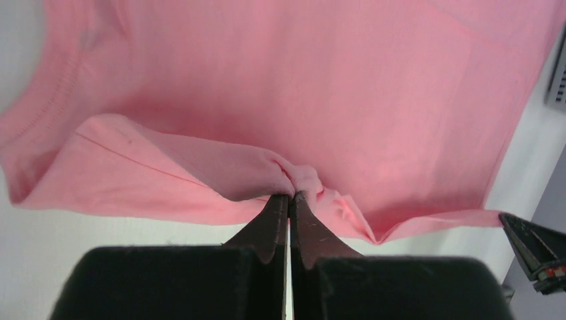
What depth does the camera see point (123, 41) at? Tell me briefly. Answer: Point (123, 41) sits about 20.3 cm away.
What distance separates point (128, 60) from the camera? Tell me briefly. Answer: Its depth is about 20.8 cm.
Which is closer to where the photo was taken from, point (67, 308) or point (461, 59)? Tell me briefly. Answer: Pretty sure it's point (67, 308).
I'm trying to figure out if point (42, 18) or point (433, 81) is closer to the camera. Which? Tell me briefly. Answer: It's point (42, 18).
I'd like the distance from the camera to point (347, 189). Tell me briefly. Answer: Its depth is about 34.0 cm.
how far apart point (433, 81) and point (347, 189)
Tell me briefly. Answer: Straight line: 17.1 cm.
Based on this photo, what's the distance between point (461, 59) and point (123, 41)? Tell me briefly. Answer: About 37.6 cm.
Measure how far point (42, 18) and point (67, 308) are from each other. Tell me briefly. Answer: Roughly 22.7 cm.
